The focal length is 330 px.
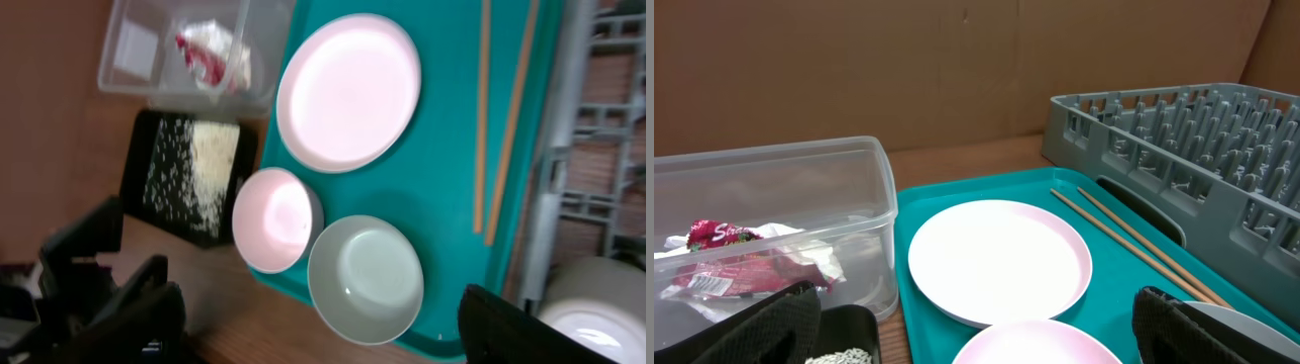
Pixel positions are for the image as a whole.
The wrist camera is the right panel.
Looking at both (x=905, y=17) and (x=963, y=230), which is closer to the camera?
(x=963, y=230)

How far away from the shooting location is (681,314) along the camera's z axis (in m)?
0.236

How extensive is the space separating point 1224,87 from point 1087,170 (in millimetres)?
462

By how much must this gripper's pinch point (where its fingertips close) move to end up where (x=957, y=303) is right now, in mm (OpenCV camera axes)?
(-18, 76, 206)

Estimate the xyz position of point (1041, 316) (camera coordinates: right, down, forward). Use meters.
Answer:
(0.056, 0.119, 0.292)

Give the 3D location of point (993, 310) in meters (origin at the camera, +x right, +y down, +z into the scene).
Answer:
(0.014, 0.115, 0.297)

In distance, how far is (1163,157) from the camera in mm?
380

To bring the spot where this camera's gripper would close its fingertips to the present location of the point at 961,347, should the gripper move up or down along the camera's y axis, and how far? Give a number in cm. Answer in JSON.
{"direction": "down", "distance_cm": 10.1}

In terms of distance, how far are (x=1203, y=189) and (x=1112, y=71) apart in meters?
0.426

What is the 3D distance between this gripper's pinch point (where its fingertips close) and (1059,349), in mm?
169

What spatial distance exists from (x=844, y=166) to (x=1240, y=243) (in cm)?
42.8

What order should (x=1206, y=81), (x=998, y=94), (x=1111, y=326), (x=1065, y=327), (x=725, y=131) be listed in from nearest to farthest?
(x=1065, y=327) < (x=1111, y=326) < (x=725, y=131) < (x=998, y=94) < (x=1206, y=81)

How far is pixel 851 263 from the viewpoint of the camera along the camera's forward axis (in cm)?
25.5

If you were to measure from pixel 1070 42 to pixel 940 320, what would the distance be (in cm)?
56.1

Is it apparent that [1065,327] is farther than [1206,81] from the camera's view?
No

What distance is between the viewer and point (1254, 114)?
0.576m

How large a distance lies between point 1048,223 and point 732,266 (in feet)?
1.005

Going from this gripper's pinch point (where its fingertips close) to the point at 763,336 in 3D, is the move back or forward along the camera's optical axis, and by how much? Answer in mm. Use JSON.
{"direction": "back", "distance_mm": 24}

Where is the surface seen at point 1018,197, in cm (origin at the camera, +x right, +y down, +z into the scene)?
(5.7, 2.1, 47.3)

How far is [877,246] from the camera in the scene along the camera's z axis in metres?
0.259

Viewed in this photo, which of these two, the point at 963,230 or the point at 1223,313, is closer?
the point at 1223,313

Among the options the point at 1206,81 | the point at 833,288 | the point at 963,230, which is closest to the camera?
the point at 833,288

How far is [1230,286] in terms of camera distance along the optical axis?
1.035 feet

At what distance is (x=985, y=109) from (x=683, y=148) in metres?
0.493

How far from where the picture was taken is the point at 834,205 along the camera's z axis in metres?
0.410

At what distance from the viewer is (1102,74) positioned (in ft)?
2.263

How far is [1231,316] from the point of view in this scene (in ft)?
0.806
